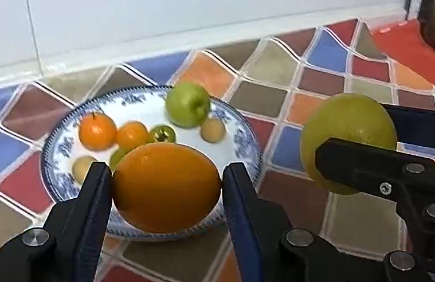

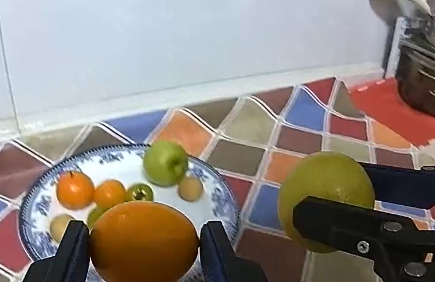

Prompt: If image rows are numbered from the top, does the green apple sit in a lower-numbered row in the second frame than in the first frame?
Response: no

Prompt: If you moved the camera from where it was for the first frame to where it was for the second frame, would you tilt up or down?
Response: up

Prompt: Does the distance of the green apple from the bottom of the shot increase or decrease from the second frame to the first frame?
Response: increase

